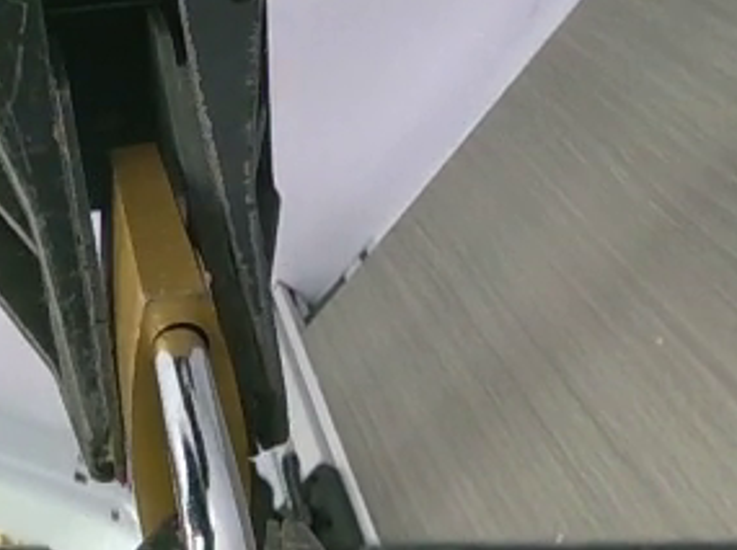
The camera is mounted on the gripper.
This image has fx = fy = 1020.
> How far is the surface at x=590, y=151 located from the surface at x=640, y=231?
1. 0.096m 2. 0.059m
2.
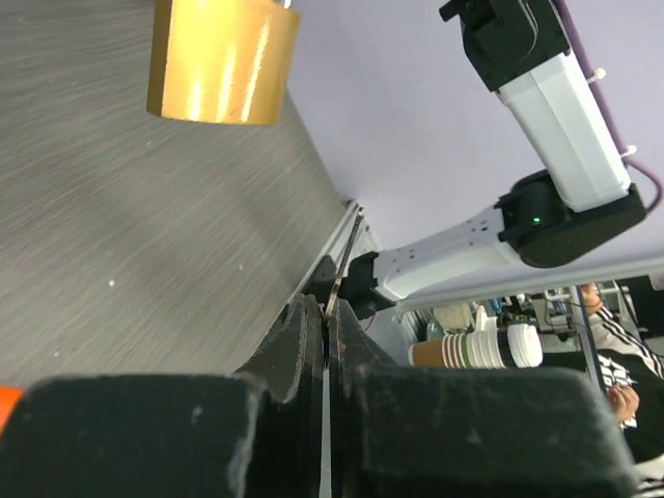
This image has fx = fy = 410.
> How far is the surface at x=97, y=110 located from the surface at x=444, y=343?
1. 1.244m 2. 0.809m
2.
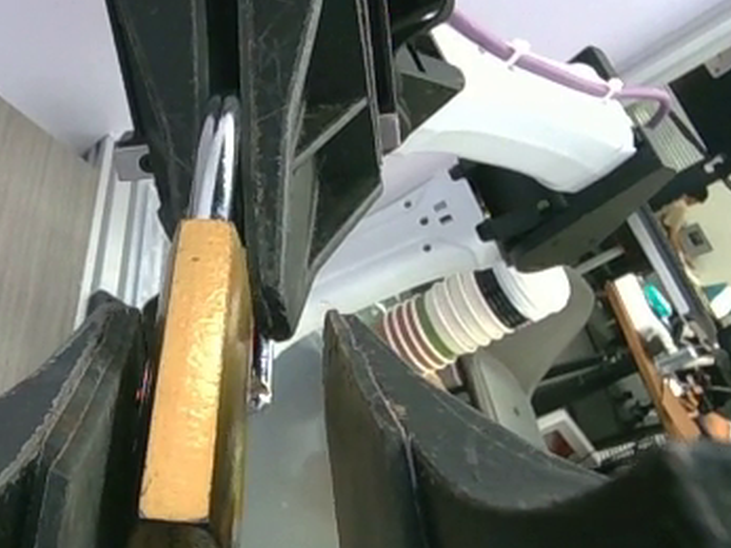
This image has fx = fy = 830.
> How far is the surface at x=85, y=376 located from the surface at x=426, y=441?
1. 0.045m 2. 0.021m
1.
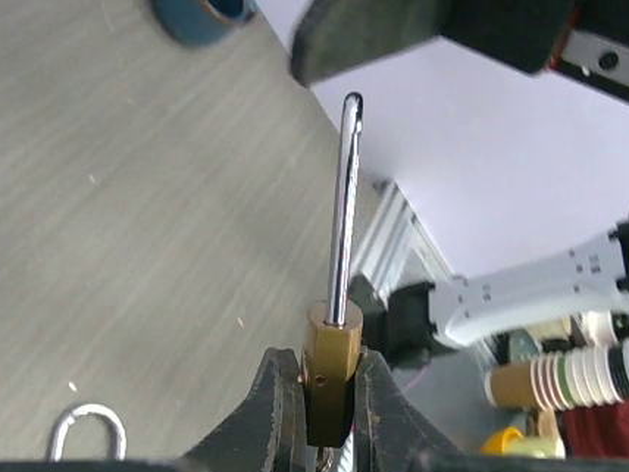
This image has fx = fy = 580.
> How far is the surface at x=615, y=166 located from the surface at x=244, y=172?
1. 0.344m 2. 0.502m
2.
